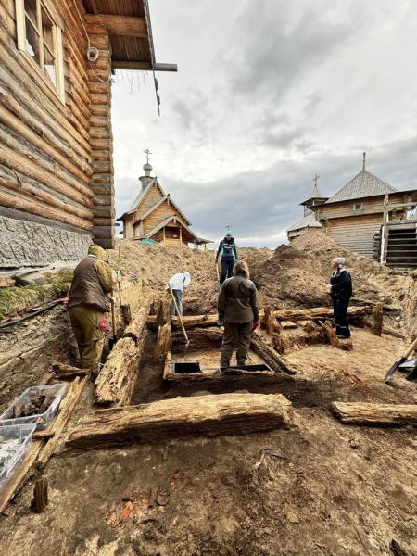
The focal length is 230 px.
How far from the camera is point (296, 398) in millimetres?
3428

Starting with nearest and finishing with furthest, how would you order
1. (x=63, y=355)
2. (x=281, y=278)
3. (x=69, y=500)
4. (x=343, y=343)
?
(x=69, y=500)
(x=63, y=355)
(x=343, y=343)
(x=281, y=278)

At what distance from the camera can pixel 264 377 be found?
3.95 metres

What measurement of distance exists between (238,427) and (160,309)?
3880 millimetres

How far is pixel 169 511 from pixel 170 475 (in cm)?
27

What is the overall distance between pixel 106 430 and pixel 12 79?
17.5ft

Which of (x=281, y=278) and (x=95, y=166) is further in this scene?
(x=281, y=278)

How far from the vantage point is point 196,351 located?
6.50m

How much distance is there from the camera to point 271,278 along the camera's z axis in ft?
36.5

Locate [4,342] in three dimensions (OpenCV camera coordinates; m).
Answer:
(-2.58, 0.81, 2.94)

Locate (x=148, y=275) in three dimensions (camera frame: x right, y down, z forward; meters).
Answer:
(-3.56, -0.14, 13.89)

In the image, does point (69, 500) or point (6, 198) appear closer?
point (69, 500)

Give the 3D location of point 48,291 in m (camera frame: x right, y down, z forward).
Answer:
(-2.71, 0.23, 3.95)

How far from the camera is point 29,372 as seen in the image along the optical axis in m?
3.29

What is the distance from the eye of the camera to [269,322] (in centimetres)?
669

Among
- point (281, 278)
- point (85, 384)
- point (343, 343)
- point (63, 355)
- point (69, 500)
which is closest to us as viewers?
point (69, 500)

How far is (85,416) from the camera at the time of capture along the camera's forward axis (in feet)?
7.96

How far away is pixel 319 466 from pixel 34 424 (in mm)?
2583

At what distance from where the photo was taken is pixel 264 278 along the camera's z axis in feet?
36.5

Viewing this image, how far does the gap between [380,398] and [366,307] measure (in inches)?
201

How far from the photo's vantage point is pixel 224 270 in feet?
32.3

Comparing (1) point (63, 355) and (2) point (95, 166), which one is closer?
(1) point (63, 355)

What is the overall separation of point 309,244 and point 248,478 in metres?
15.2
